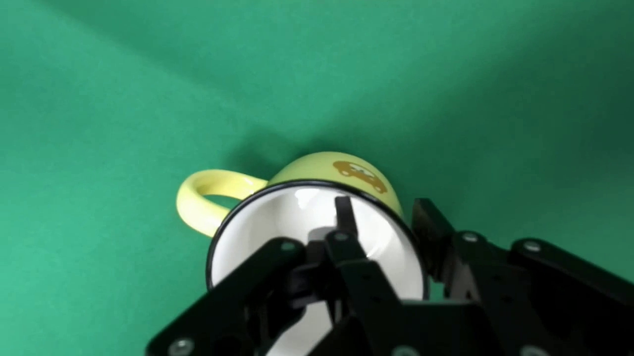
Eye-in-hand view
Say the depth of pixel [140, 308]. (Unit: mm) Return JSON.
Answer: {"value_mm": 274}
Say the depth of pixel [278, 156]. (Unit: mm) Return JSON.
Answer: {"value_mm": 227}
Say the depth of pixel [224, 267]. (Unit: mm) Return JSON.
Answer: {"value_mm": 161}
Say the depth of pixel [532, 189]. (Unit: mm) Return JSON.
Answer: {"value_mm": 216}
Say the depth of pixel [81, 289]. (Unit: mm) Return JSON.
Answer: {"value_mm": 275}
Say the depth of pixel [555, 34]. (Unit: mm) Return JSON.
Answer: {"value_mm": 193}
